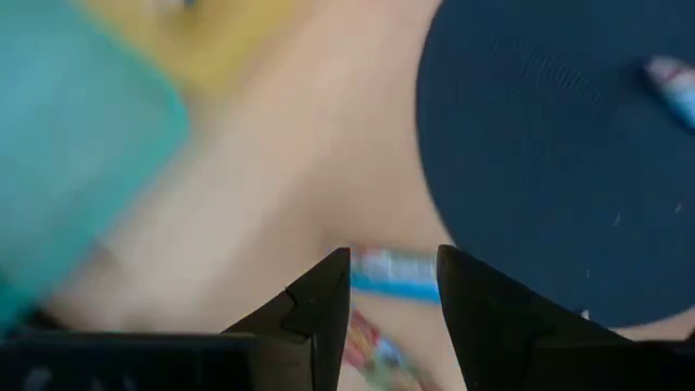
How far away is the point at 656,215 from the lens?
324mm

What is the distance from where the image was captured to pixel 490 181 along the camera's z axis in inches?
11.66

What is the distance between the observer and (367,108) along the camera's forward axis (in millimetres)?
281

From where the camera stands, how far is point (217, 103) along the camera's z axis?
0.861 feet

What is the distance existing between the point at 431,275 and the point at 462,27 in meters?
0.204

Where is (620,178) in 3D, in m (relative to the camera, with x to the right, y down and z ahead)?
(0.245, -0.019, 0.316)

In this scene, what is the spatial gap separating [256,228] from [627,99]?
34.4 cm

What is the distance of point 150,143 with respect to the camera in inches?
10.06

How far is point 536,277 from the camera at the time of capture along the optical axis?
30.6 centimetres

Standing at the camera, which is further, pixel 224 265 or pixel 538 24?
pixel 538 24

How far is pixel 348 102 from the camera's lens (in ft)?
0.914

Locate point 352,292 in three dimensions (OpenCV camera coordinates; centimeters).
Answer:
(0.1, 7.6, 28.4)

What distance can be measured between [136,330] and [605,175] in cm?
41.0

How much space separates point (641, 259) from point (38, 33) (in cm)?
52.1

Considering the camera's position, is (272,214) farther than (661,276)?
No

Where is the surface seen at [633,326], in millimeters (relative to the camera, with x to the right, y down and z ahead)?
(265, 119, 325)

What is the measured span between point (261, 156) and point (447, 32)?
0.600 feet

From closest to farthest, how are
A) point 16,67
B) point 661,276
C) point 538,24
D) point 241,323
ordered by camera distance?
point 241,323
point 16,67
point 538,24
point 661,276

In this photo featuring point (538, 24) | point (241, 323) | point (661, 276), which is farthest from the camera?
point (661, 276)

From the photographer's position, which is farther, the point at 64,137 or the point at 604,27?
the point at 604,27

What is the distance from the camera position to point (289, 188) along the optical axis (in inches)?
10.77

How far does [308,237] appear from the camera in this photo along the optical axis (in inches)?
10.91

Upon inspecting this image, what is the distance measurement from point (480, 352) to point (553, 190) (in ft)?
0.912
